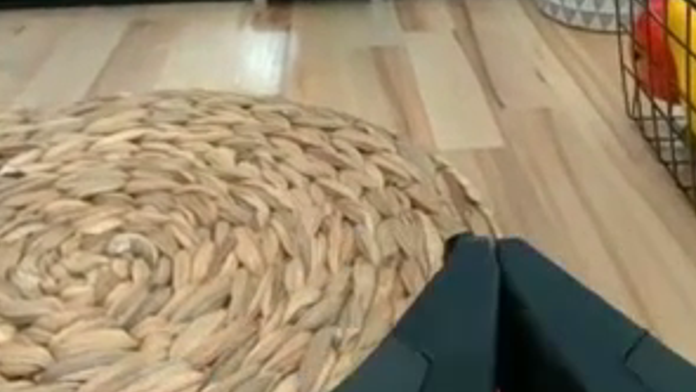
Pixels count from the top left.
### How far is the point at (119,100) from me, looking through this camera? No need to be exact. Reply in plain English.
Estimated at 0.51 meters.

### Answer this for the image: the point at (694,41) closer to the camera than the point at (555,50)? Write 1 for yes and 0 for no.
1

### How far is the point at (142,348) from the point at (458,121)? No need to be exact. Reply in plain English.
Best guess: 0.25 meters.

### So how far away from us is the point at (86,275) in this picture? No need to be exact. Reply in plain English.
It's roughly 0.36 meters from the lens.

